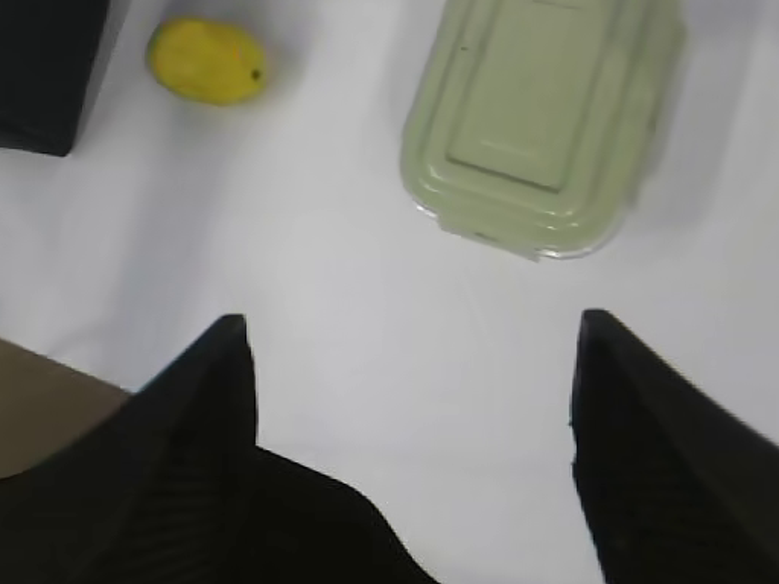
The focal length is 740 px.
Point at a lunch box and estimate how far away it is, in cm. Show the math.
Position in the image: (542, 90)
Edge pixels: (431, 52), (661, 129)
Size in the image = √((661 − 431)² + (129 − 52)²) = 243 px
True size ≈ 11.3 cm
Distance = focal length × true size ÷ size in the image = 740 × 11.3 ÷ 243 = 34.4 cm
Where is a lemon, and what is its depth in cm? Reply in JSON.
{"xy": [207, 61], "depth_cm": 39.7}
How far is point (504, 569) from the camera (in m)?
0.357
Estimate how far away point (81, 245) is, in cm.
45.2
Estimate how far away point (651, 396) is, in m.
0.090
